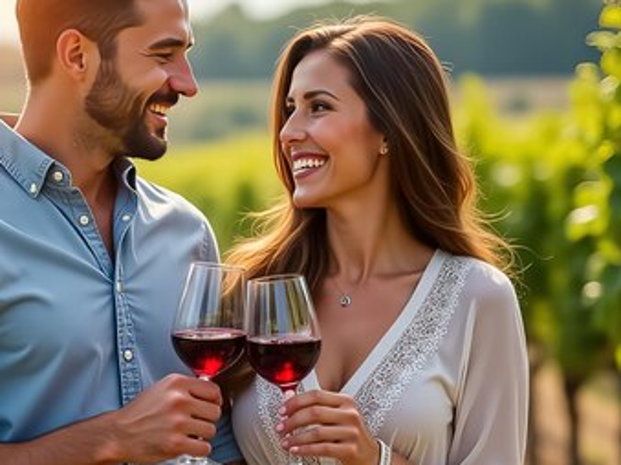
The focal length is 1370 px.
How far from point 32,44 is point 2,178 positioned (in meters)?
0.36

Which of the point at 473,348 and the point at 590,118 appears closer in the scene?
the point at 473,348

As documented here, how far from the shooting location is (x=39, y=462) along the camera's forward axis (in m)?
2.70

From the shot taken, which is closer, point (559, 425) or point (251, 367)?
point (251, 367)

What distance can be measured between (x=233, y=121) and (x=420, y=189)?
5224cm

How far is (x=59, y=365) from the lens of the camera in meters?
2.87

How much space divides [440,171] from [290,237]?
16.7 inches

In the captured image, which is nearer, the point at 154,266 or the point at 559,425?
the point at 154,266

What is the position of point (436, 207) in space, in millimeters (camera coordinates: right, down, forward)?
(322, -63, 3541)

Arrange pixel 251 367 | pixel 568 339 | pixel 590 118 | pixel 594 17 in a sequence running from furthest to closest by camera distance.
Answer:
pixel 594 17
pixel 568 339
pixel 590 118
pixel 251 367

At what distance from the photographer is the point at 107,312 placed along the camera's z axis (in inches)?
117

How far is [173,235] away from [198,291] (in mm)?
491

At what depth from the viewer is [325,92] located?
3.39 metres

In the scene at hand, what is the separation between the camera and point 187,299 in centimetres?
281

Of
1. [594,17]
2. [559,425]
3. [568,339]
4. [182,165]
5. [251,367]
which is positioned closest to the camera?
[251,367]

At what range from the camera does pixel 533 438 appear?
1271 cm

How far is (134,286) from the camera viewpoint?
10.0 feet

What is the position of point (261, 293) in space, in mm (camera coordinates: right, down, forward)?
(-103, 127, 2846)

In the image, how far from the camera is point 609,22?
7.09 metres

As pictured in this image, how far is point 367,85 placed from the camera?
340cm

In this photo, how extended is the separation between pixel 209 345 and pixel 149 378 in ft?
1.01

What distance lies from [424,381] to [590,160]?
496 cm

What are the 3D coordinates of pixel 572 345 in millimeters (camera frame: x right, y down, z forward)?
(1906, 822, 10151)
